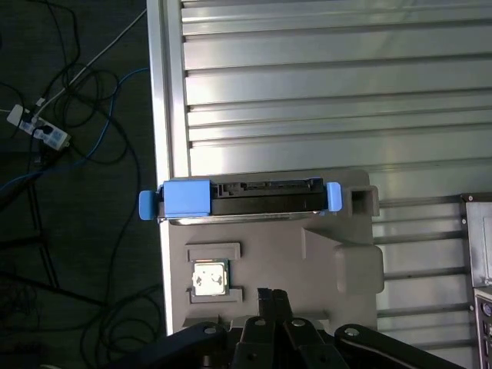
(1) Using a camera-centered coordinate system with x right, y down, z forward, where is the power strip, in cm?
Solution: (-68.8, -17.4, 109.8)
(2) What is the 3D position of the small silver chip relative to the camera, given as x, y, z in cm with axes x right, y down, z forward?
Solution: (-3.5, 9.5, 30.6)
